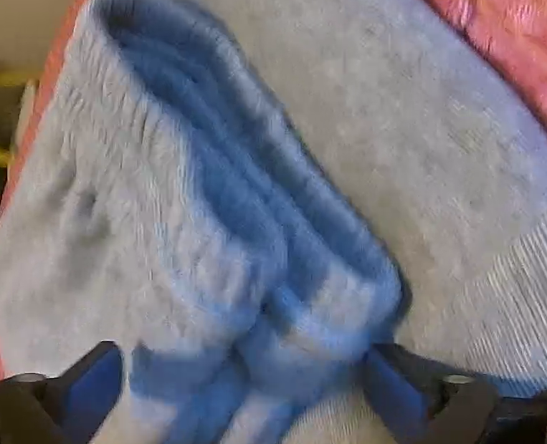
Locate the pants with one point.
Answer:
[376, 99]

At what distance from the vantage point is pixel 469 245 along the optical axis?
0.128 metres

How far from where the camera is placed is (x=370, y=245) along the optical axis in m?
0.133

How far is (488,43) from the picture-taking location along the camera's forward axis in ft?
0.480

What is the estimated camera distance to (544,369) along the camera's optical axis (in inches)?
4.32

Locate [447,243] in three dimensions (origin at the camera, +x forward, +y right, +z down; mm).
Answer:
(125, 42, 5)

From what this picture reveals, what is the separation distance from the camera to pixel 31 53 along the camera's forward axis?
180.3cm

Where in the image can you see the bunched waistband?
[203,200]

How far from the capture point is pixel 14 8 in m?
1.658

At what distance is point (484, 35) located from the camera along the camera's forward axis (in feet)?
0.484

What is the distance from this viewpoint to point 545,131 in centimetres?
13.0
